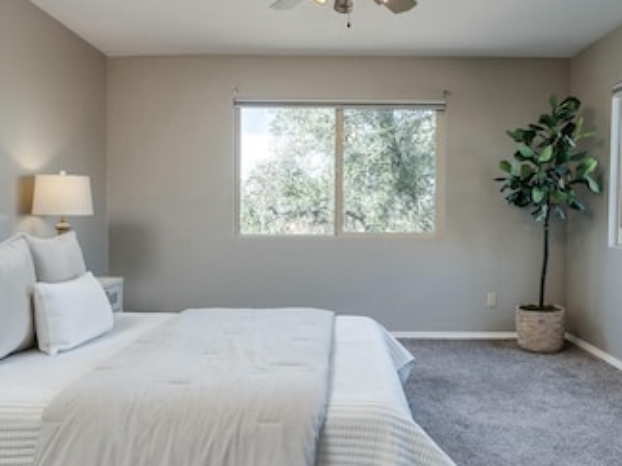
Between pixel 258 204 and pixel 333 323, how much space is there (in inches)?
87.5

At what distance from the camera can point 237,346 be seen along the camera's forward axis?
2154 millimetres

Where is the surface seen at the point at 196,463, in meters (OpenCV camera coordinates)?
(-0.32, 0.66, 1.55)

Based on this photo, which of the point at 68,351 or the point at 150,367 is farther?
the point at 68,351

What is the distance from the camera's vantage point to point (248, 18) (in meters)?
3.60

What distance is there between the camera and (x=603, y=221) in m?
3.82

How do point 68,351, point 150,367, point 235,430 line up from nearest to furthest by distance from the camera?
1. point 235,430
2. point 150,367
3. point 68,351

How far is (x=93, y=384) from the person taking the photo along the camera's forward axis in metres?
1.73

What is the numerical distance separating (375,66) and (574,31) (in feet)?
5.22

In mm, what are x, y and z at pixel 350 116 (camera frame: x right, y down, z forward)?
(363, -1037, 4549)

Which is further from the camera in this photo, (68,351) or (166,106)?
(166,106)

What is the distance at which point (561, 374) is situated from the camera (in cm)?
346

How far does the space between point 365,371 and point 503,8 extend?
261cm

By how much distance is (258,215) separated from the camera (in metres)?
4.66

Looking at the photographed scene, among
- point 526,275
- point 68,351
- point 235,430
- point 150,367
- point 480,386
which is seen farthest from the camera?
point 526,275

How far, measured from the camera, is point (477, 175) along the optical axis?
4427mm

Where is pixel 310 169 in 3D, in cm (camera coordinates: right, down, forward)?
(1, -57, 462)

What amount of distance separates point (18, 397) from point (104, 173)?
321cm

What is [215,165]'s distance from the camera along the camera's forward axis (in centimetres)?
461

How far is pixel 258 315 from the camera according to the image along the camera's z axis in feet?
9.02

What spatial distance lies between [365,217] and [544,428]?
2392 mm

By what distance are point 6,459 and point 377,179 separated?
3.48m

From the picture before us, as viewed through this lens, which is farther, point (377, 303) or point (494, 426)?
point (377, 303)
